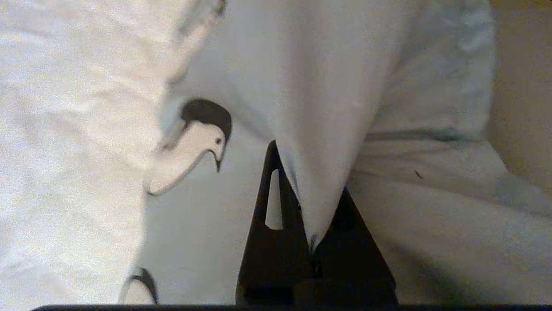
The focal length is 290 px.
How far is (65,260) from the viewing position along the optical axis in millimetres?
421

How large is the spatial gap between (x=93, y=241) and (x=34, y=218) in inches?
5.18

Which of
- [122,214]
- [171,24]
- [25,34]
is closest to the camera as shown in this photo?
[122,214]

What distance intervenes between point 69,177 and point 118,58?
0.736 ft

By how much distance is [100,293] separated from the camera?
391 millimetres

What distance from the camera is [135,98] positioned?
483mm

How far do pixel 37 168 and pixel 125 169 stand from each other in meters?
0.185

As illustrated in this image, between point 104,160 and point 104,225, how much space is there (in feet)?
0.341

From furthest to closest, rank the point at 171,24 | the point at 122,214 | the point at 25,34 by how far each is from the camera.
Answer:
1. the point at 25,34
2. the point at 171,24
3. the point at 122,214

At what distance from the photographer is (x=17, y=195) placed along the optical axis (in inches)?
19.12

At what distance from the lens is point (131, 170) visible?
0.440 m

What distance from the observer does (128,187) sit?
0.432 m

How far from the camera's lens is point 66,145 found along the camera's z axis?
492 mm

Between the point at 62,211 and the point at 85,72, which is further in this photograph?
the point at 85,72

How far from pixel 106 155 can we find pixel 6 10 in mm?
511

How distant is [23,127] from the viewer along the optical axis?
535mm

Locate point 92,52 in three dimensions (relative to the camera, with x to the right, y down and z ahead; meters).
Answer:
(-0.348, -0.197, 0.546)

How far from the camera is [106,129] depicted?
0.479 m

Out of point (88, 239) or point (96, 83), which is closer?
point (88, 239)

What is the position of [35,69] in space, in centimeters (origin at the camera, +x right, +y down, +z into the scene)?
(-48.1, -17.3, 57.6)

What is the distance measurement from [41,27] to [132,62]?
28.4 cm

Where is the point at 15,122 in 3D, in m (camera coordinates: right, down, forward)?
(-0.494, -0.063, 0.546)
